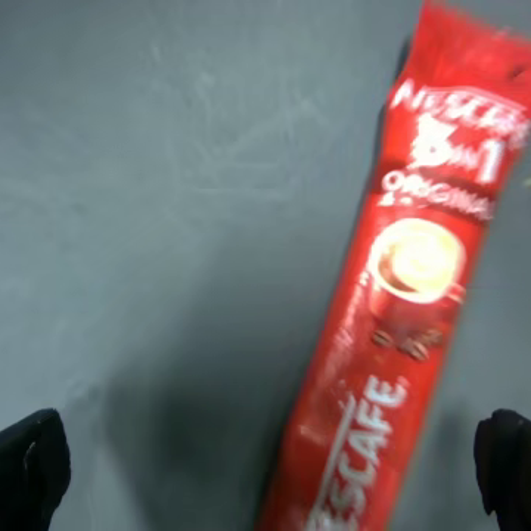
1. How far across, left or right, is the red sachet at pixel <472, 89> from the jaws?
0.040 meters to the right
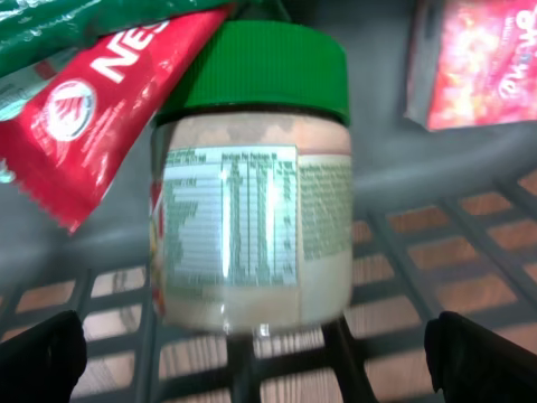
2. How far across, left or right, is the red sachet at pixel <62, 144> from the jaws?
0.042 meters to the left
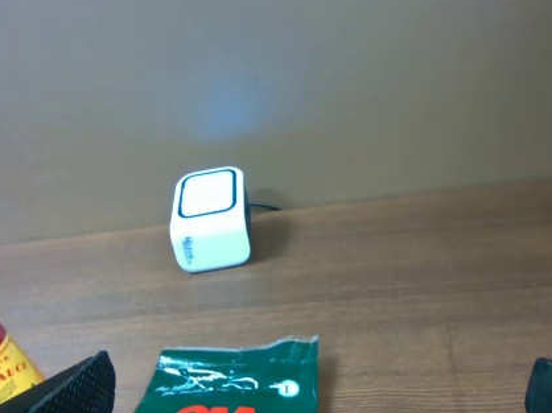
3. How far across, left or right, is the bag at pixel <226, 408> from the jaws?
0.068 meters to the left
